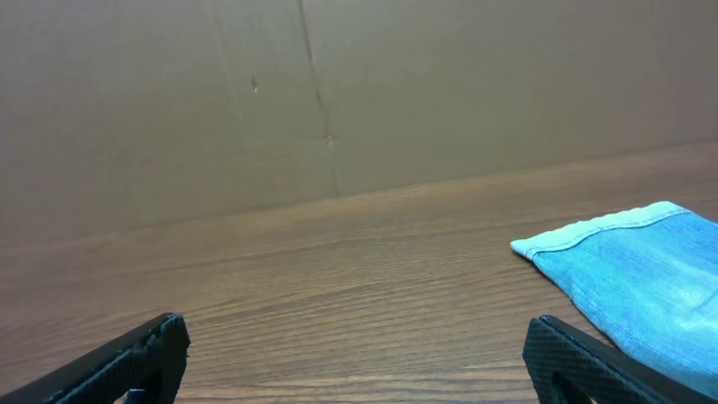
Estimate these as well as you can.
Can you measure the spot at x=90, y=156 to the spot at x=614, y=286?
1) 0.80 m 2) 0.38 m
1

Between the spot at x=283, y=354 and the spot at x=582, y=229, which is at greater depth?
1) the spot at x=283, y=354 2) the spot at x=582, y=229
2

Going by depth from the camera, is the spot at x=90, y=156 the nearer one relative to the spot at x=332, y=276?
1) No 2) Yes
1

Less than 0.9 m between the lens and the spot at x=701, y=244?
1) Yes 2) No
1

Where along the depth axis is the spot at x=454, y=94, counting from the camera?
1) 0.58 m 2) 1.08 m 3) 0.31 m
1

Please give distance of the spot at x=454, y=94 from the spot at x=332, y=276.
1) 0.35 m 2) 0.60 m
1

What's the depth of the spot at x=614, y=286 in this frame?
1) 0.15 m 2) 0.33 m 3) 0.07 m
2

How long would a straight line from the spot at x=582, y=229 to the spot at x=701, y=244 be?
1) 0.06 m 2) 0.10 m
2

